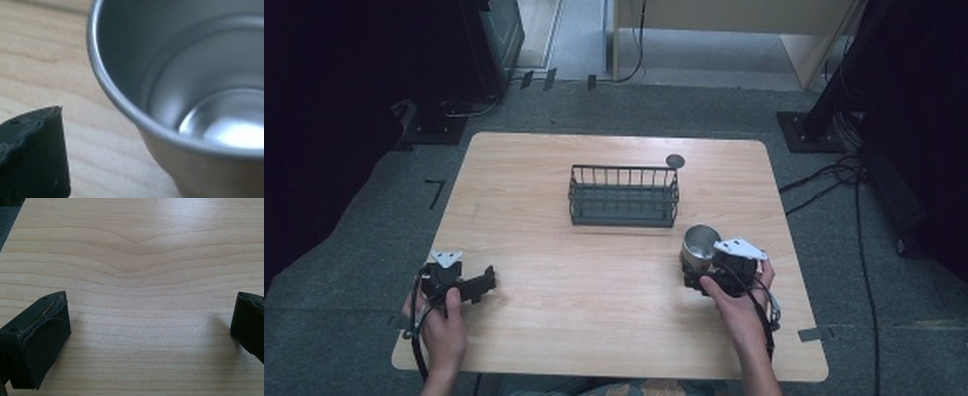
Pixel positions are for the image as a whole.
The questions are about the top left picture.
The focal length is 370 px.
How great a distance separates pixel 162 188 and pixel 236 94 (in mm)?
49

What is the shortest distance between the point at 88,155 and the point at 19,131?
93 millimetres

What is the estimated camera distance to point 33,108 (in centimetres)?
19.2

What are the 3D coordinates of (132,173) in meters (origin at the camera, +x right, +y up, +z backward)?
(0.001, -0.032, -0.160)

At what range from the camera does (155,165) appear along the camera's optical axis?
0.159 m

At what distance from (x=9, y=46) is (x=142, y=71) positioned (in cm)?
12.2

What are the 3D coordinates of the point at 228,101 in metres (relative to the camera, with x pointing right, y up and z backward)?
(0.038, -0.001, -0.142)

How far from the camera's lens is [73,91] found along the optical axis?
0.629 ft

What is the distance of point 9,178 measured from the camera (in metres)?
0.072

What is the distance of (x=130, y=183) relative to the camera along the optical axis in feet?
0.516

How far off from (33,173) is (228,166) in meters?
0.039

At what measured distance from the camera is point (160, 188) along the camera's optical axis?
0.500 feet

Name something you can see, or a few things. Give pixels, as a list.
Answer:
- cup (253,63)

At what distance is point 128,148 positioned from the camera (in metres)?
0.167

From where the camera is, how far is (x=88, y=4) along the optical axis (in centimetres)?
22.5
